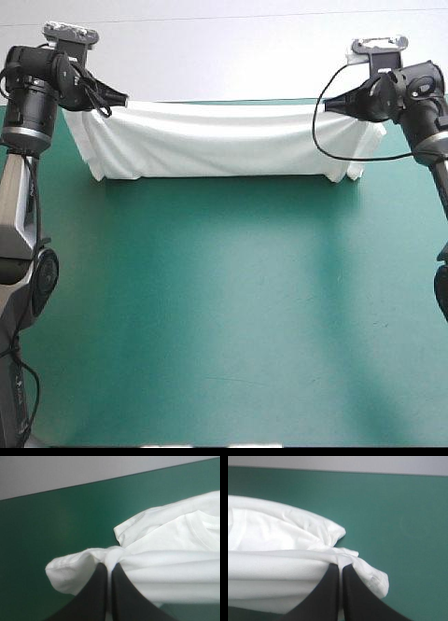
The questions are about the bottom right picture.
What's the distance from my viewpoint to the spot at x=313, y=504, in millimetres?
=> 377 mm
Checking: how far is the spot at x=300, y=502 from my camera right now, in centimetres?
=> 37.8 cm
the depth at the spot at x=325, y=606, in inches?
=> 2.7 in
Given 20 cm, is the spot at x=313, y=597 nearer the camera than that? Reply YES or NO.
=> YES
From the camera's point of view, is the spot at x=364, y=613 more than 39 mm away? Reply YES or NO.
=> YES
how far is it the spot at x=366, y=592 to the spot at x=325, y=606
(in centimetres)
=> 2.2 cm
